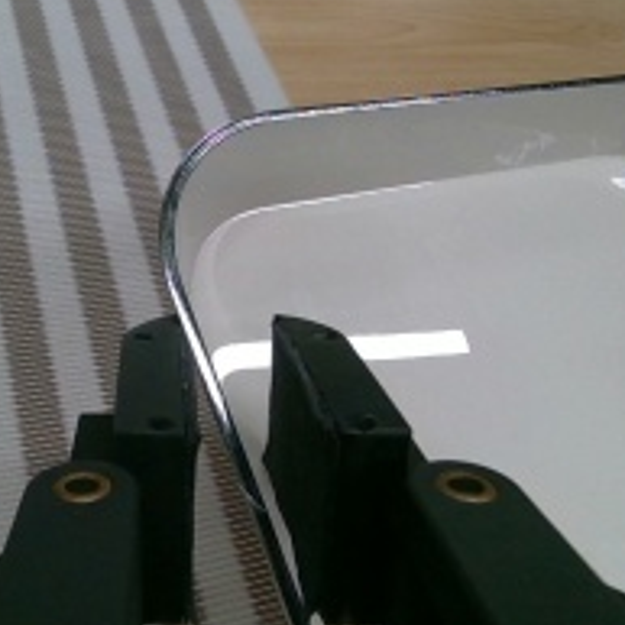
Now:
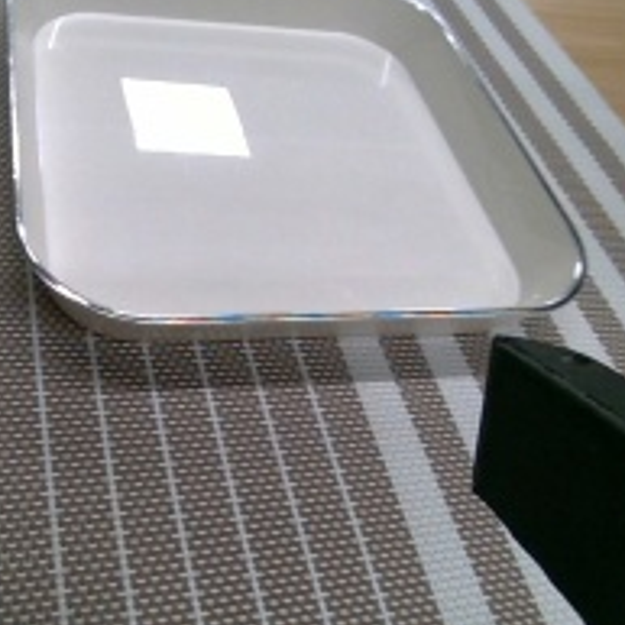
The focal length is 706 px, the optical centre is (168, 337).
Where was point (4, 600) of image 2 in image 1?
out of view
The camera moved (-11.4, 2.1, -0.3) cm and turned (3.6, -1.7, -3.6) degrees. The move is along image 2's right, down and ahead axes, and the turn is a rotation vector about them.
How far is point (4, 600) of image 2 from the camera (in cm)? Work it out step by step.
Match in image 1: out of view, so can't triangulate
Depth by eye ~ 13.1 cm
